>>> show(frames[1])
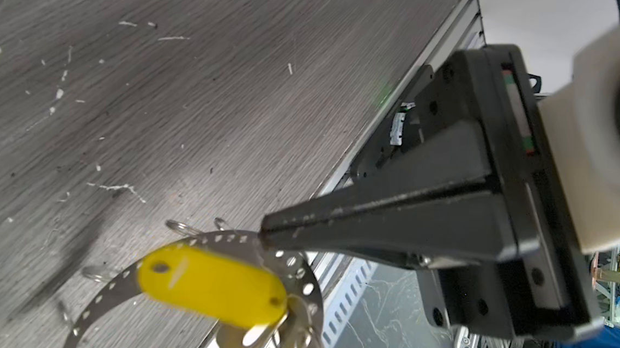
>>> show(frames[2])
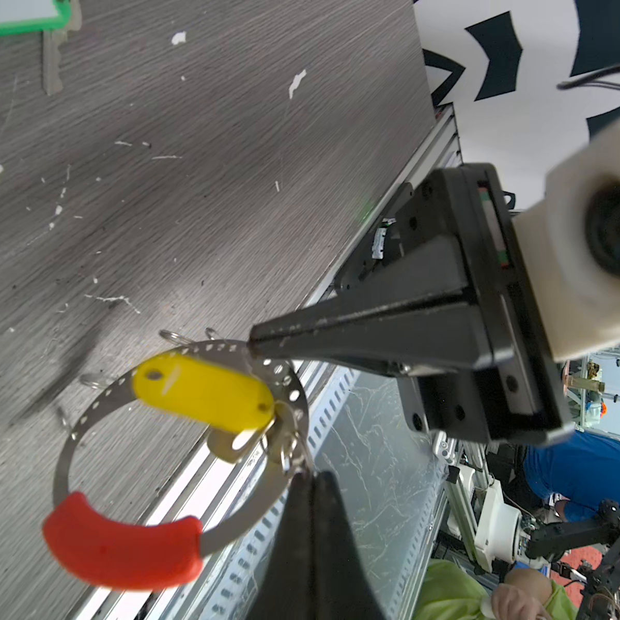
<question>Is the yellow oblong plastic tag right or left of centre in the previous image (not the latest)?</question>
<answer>left</answer>
